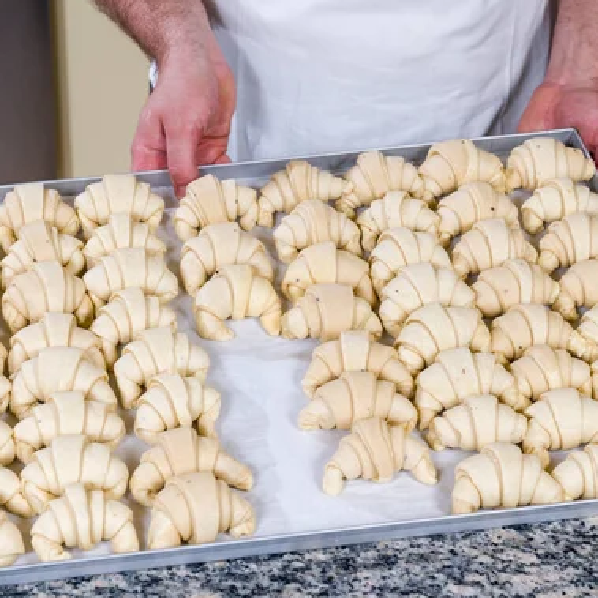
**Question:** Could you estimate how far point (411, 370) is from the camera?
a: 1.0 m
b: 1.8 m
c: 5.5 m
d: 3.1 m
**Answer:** b: 1.8 m

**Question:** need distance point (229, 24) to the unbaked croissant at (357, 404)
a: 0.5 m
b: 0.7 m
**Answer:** b: 0.7 m

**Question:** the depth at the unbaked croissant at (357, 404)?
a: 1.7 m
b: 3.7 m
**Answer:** a: 1.7 m

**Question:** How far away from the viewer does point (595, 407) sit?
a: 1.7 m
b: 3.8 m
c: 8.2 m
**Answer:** a: 1.7 m

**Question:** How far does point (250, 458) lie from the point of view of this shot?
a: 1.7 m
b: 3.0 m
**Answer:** a: 1.7 m

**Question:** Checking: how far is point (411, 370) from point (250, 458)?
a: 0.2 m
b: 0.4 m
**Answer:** a: 0.2 m

